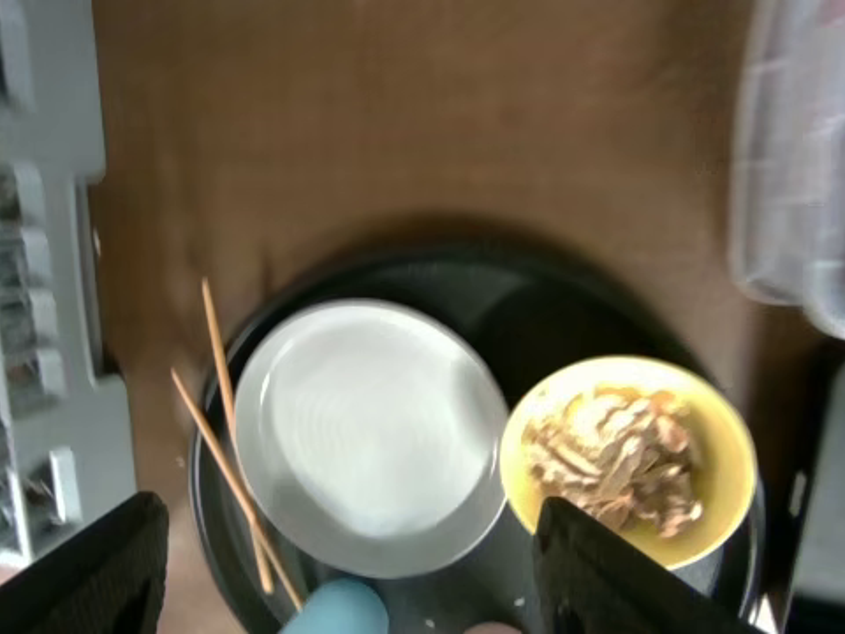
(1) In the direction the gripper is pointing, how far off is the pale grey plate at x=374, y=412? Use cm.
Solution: 25.3 centimeters.
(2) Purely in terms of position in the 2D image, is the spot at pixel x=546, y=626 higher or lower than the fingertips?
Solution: Lower.
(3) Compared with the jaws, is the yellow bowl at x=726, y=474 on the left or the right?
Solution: Right.
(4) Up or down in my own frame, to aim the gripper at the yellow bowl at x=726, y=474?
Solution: Down.
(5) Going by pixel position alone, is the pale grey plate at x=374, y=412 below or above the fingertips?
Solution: Above.
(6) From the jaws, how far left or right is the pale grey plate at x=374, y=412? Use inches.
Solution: Right by 0.7 inches.
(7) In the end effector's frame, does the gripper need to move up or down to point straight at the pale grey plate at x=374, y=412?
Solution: Down.
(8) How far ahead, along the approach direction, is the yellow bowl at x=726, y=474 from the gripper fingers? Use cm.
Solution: 16.7 centimeters.
